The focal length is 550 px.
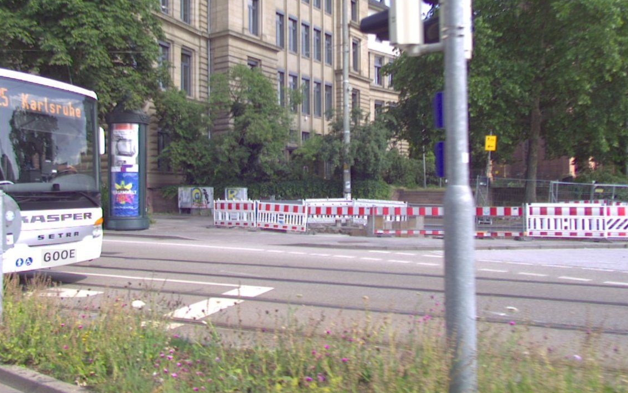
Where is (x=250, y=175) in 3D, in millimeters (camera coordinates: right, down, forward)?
(-3335, -1079, 28326)

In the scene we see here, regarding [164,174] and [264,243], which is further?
[164,174]

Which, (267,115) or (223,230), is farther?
(267,115)

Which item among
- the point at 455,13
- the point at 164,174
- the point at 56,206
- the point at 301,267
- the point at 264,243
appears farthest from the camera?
the point at 164,174

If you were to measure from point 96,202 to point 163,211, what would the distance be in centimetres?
2173

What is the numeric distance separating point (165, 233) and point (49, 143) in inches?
411

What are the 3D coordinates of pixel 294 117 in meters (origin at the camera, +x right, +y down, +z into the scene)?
(-1.09, -4.03, 29.05)

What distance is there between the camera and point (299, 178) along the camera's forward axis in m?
28.3

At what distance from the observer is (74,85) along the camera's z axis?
8299mm

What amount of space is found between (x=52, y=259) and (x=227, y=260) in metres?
4.09

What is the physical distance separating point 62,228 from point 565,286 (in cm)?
731

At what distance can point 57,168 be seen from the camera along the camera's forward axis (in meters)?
8.18

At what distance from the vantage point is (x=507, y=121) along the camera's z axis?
29522 millimetres

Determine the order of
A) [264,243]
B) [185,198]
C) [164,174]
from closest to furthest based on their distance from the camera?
1. [264,243]
2. [185,198]
3. [164,174]

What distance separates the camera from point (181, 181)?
109 ft

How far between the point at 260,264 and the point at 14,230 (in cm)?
575

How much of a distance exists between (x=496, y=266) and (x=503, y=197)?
26.9 meters

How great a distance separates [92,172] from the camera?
8.88 metres

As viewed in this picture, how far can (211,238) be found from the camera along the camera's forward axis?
17821mm

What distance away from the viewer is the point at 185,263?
1058 centimetres

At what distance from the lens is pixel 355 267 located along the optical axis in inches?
402

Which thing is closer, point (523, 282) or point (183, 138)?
point (523, 282)

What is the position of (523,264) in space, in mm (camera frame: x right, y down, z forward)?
(4035, 1281, 11193)
